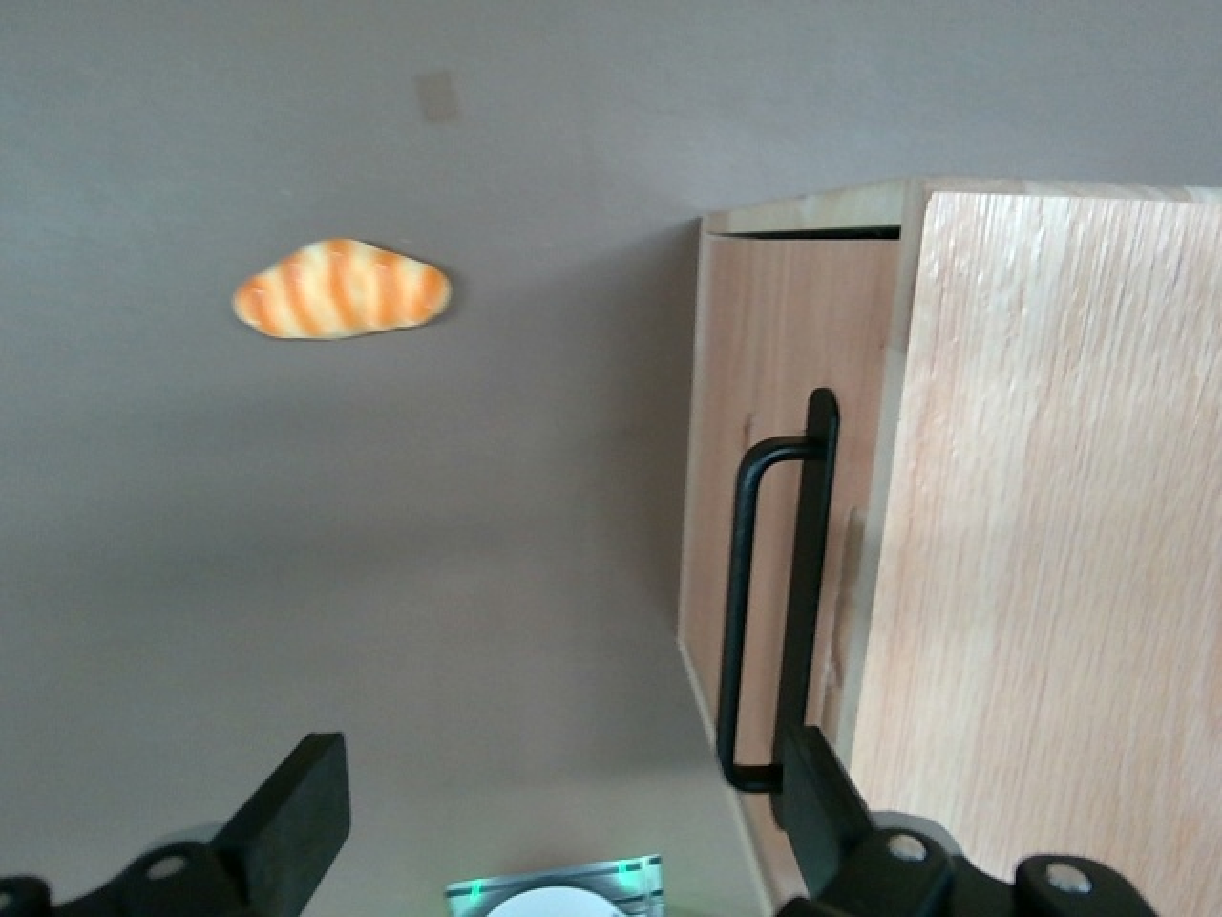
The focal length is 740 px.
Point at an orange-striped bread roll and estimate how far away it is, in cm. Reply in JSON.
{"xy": [340, 287], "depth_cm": 47.5}
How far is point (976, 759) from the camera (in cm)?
26.7
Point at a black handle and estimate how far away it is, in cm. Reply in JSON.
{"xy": [812, 449], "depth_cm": 29.4}
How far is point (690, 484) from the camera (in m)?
0.57
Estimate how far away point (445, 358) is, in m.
0.53
